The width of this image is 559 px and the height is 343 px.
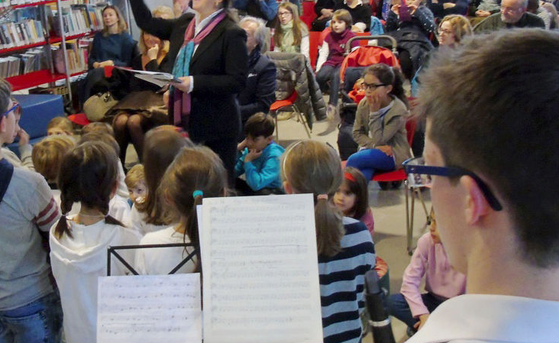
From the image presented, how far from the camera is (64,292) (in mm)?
2289

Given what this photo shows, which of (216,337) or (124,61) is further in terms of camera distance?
(124,61)

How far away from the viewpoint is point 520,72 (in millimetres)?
836

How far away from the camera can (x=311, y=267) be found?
1.73m

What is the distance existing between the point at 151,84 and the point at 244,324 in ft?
15.0

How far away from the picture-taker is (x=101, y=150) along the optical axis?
2.23 m

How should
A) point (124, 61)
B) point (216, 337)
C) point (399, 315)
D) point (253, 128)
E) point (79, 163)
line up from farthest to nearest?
point (124, 61) → point (253, 128) → point (399, 315) → point (79, 163) → point (216, 337)

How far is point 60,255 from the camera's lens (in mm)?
2230

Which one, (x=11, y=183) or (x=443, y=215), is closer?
(x=443, y=215)

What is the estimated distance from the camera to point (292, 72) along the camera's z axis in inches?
256

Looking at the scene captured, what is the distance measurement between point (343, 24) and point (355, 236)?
5306 millimetres

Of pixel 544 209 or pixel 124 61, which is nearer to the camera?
pixel 544 209

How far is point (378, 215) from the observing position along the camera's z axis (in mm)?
5132

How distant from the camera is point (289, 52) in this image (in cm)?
719

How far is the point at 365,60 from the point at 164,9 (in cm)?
195

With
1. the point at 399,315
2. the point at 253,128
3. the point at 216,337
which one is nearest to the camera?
the point at 216,337

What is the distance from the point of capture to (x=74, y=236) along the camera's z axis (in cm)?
224

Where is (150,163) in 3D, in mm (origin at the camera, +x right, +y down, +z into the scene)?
(-491, -29, 2811)

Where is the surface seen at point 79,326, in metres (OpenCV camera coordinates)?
(-0.62, 0.48, 2.28)

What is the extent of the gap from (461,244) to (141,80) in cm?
540

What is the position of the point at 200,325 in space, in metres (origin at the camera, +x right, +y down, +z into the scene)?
(-0.19, 0.37, 1.80)

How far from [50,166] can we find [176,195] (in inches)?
42.9

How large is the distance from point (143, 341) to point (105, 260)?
466 mm
